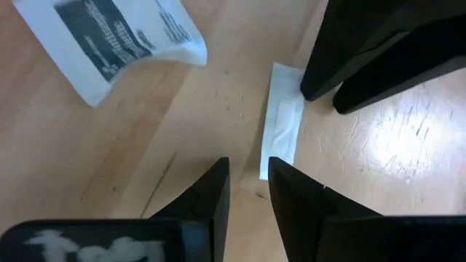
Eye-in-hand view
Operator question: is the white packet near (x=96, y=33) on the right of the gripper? No.
